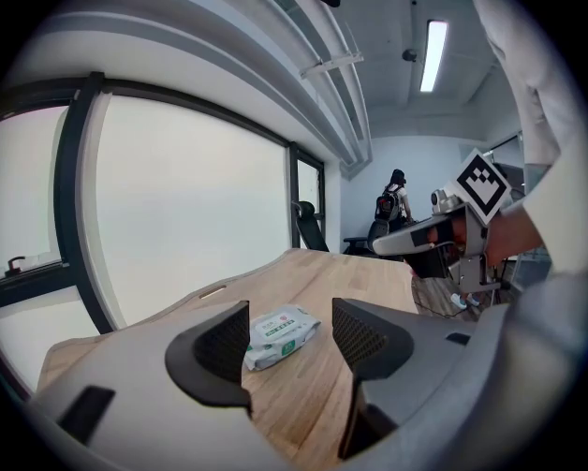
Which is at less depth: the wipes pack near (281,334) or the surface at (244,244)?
the wipes pack near (281,334)

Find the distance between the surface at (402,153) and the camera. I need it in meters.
2.380 m

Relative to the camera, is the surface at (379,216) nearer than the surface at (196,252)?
no

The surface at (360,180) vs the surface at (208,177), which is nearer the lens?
the surface at (208,177)

